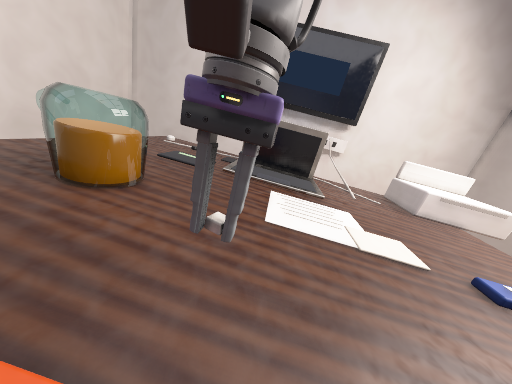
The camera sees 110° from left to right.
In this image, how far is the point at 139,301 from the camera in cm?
24.4

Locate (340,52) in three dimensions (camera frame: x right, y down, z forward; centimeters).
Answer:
(99.6, -164.4, 211.7)

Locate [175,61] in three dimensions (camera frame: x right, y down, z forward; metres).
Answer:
(-1.139, -1.847, 2.542)

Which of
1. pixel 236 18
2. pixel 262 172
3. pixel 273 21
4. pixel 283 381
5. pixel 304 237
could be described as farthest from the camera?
pixel 262 172

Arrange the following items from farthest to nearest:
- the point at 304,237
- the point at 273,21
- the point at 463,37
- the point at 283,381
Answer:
the point at 463,37
the point at 304,237
the point at 283,381
the point at 273,21

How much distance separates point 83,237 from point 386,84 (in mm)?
3134

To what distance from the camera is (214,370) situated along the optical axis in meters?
0.197

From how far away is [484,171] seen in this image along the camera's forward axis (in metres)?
2.287

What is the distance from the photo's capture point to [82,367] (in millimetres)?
175

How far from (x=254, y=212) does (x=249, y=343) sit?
0.374 meters

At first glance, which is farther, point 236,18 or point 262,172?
point 262,172

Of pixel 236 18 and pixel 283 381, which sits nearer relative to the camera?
pixel 236 18

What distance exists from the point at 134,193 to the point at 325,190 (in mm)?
975

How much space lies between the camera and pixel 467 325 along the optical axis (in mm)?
351

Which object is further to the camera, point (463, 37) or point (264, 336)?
point (463, 37)

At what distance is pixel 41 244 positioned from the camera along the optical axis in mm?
287

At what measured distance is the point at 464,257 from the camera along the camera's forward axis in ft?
2.177

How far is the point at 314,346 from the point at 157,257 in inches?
11.10

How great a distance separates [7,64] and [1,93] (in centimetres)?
24.9

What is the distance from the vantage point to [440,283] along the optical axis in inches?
18.29

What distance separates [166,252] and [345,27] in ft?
10.017

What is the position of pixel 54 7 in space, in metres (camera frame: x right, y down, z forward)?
(-1.907, -1.746, 1.700)

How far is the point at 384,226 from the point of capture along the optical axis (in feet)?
2.501
